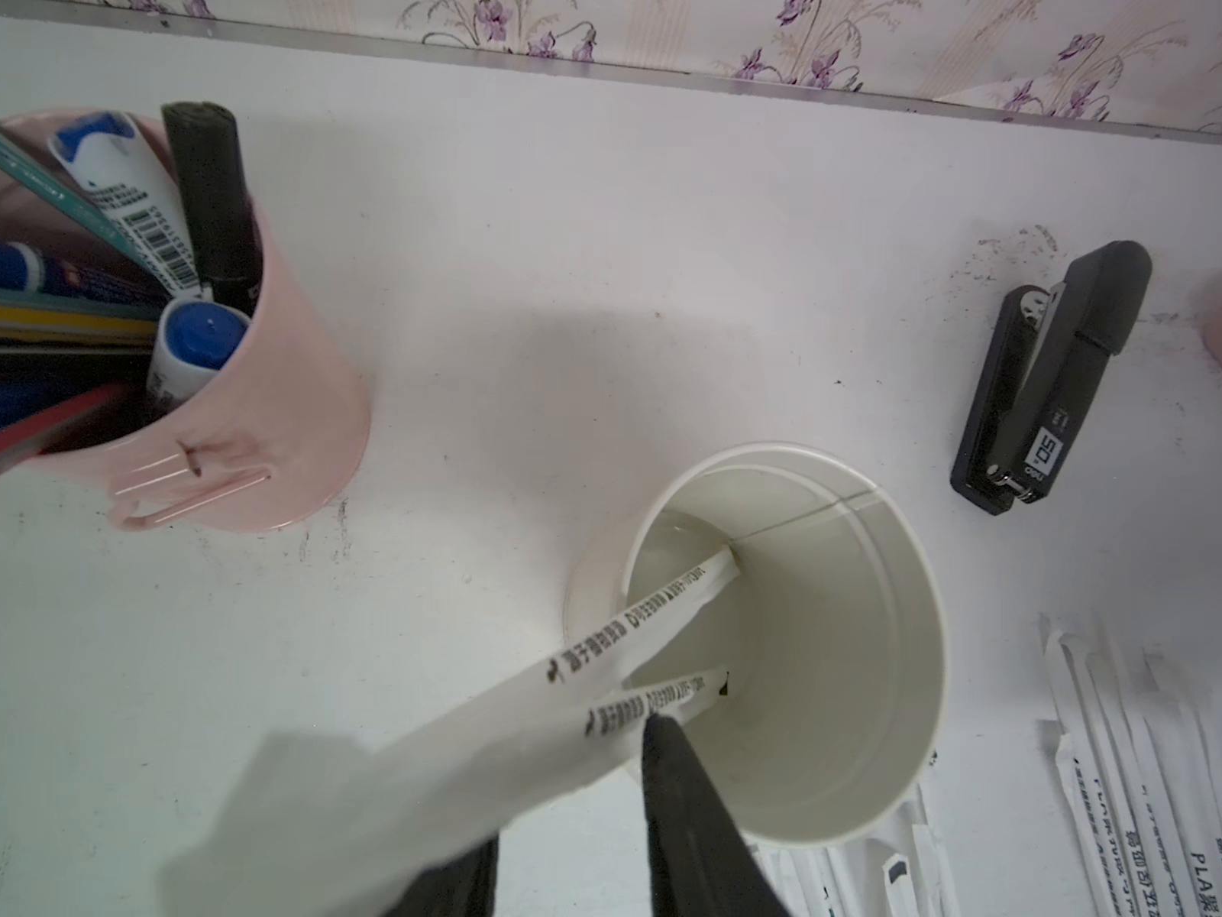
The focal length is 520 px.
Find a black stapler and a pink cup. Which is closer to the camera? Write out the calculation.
Black stapler: pixel (1064, 326), depth ~ 27.7 cm
Pink cup: pixel (250, 456), depth ~ 15.9 cm
Comparison: 15.9 < 27.7
Closer to the camera: pink cup
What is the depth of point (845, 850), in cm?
22.8
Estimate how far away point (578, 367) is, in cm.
27.1
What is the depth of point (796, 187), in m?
0.33
